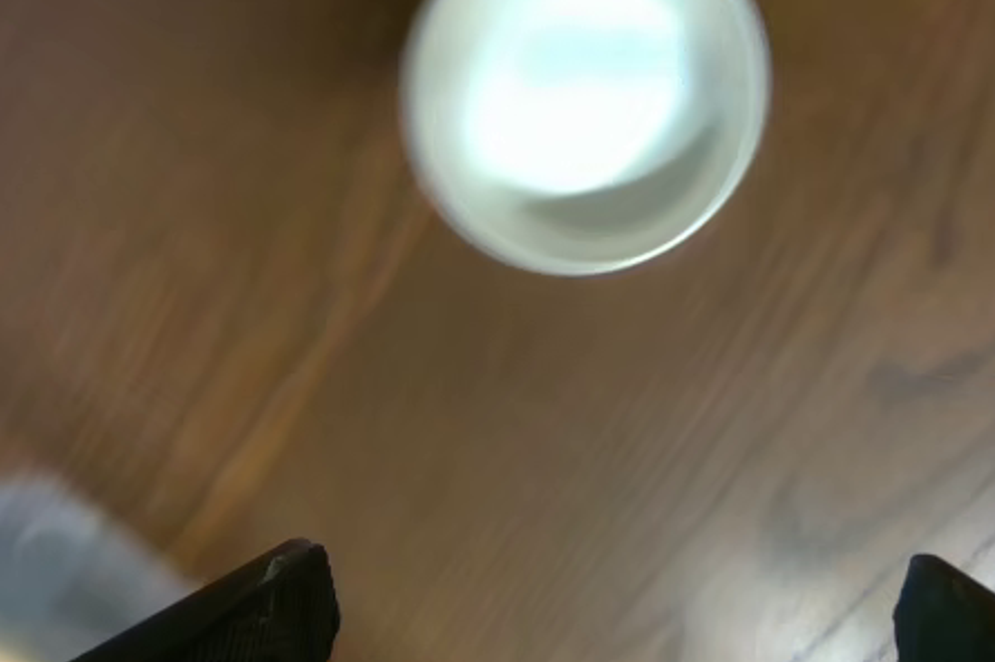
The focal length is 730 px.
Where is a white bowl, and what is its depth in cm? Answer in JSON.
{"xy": [584, 90], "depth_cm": 28.6}
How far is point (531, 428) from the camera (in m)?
0.303
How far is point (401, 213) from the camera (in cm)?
30.1
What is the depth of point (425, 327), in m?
0.305
